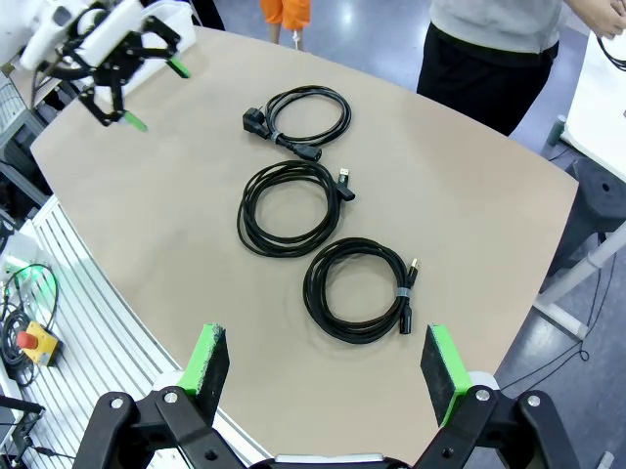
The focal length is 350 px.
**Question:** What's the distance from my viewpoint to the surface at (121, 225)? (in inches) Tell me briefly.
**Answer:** The surface at (121, 225) has a depth from the camera of 22.3 inches.

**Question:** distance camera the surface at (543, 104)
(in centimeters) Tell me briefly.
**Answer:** In camera coordinates, the surface at (543, 104) has a depth of 167.1 centimeters.

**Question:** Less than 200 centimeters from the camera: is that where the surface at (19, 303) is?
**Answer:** Yep.

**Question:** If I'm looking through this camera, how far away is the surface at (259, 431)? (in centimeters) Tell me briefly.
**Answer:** The range from the camera to the surface at (259, 431) is 38.9 centimeters.

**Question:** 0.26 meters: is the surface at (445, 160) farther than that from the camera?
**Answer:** Yep.

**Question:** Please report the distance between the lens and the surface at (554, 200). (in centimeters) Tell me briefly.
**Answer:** In this image, the depth of the surface at (554, 200) is roughly 46.2 centimeters.

